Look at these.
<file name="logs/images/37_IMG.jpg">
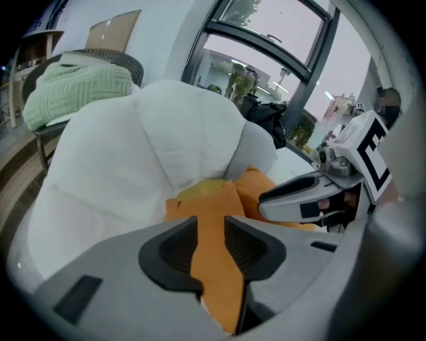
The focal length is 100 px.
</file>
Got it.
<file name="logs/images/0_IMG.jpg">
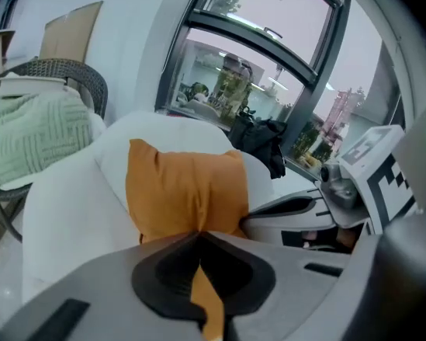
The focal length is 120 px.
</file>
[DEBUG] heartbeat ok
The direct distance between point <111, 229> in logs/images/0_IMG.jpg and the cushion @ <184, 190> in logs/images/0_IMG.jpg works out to 21.0 cm.
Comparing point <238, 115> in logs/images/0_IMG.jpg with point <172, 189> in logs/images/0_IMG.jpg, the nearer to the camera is point <172, 189> in logs/images/0_IMG.jpg.
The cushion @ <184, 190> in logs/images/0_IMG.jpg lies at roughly 11.3 cm from the camera.
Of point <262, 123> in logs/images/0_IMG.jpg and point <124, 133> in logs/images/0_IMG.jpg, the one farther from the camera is point <262, 123> in logs/images/0_IMG.jpg.
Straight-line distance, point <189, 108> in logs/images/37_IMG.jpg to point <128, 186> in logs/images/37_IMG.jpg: 28.7 cm.
